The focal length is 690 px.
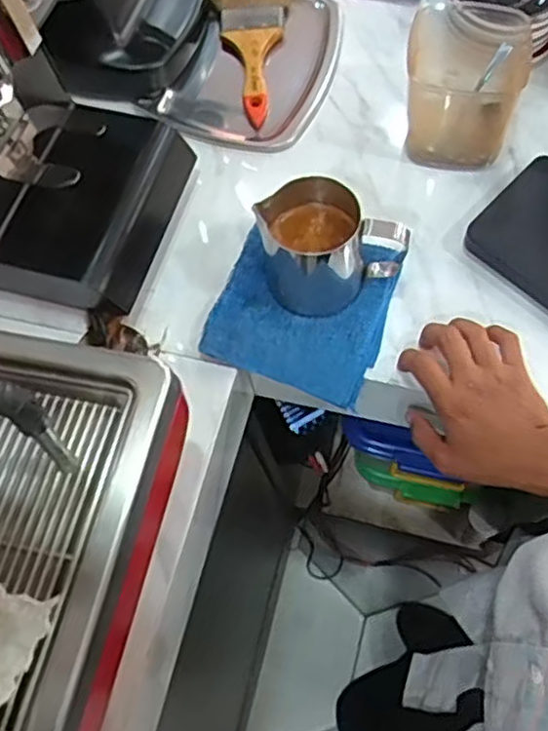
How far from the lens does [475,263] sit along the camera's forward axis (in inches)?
24.04

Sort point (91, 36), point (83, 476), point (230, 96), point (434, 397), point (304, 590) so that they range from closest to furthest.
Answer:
1. point (83, 476)
2. point (434, 397)
3. point (91, 36)
4. point (230, 96)
5. point (304, 590)

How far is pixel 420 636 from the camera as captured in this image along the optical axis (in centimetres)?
132.9

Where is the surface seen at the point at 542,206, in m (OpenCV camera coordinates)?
(0.240, -0.143, 0.588)

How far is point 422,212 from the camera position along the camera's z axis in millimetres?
659

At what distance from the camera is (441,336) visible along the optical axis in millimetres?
572

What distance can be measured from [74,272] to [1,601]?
35.4 centimetres

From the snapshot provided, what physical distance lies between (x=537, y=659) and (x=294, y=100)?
59.8 centimetres

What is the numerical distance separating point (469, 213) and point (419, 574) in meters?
0.946

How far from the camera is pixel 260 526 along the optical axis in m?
1.384

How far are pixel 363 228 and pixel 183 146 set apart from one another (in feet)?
0.686

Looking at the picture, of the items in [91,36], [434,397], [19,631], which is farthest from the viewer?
[91,36]

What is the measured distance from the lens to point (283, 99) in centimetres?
75.0

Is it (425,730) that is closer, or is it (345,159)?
(425,730)

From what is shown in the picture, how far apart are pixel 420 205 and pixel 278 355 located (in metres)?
0.212

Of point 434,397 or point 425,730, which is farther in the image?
point 425,730

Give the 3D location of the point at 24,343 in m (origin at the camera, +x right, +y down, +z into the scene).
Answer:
(-0.162, -0.016, 0.471)

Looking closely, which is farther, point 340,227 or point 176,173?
point 176,173

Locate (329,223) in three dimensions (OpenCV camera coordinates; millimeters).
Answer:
(48, -123, 584)

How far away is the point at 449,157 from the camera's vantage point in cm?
64.1

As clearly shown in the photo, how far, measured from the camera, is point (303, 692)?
1.388 meters

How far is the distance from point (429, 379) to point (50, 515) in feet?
0.968

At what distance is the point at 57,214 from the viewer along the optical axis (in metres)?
0.668
